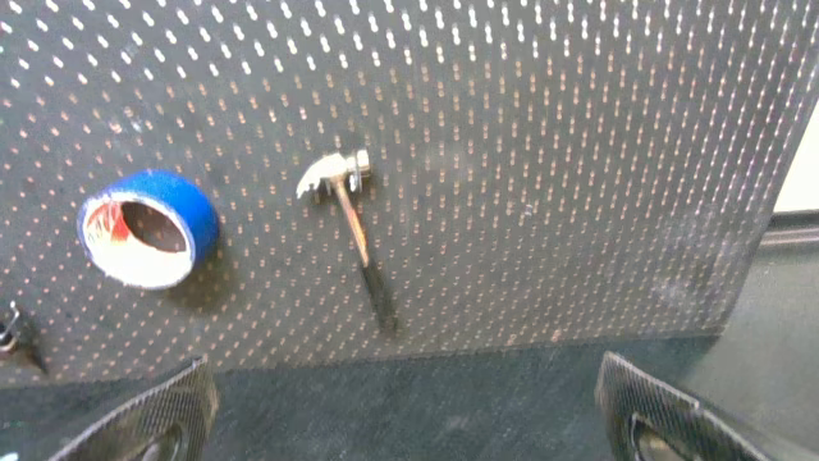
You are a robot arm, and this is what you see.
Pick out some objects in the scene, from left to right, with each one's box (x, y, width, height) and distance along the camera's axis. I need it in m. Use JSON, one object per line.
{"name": "black perforated board", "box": [0, 0, 818, 382], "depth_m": 0.378}
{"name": "blue tape roll", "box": [77, 170, 142, 119], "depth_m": 0.353}
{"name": "hammer", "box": [297, 150, 100, 183], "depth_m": 0.357}

